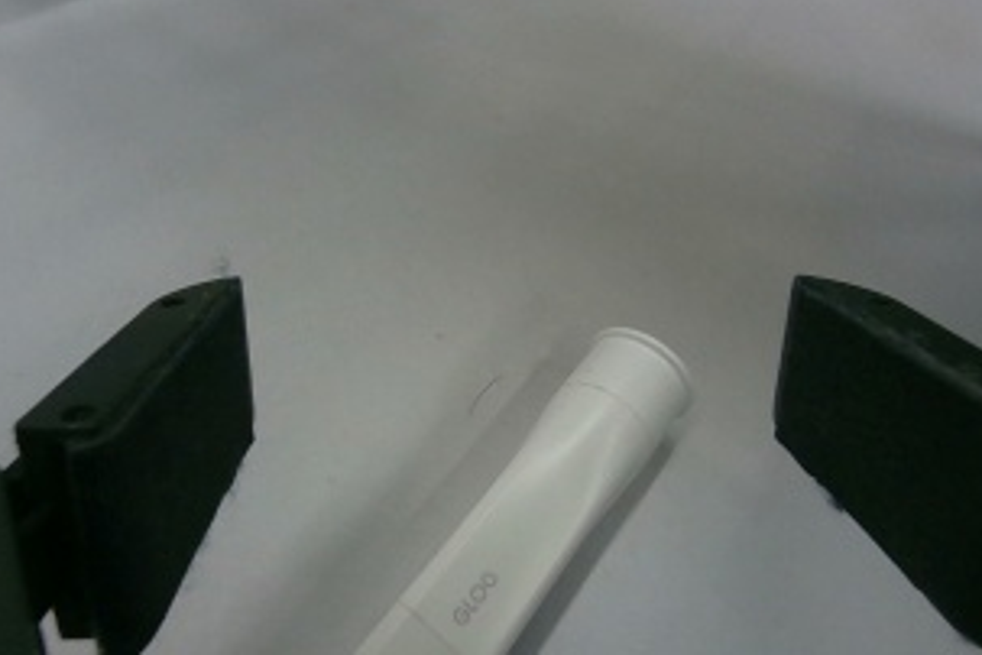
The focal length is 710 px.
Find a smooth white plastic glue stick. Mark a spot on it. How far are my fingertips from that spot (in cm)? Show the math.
Where the fingertips would meet: at (520, 313), depth ~ 11.4 cm
Smooth white plastic glue stick: at (468, 604), depth ~ 12.0 cm
Forward = object depth - fingertip depth = 12.0 - 11.4 = 0.6 cm
Right of the fingertips ~ -0.8 cm
Down from the fingertips ~ 5.0 cm
Total distance = sqrt(forward**2 + right**2 + down**2) = sqrt(0.6**2 + (-0.8)**2 + 5.0**2) = 5.1 cm
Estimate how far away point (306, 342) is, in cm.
17.0
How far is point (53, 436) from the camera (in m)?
0.061
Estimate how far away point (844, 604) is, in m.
0.153
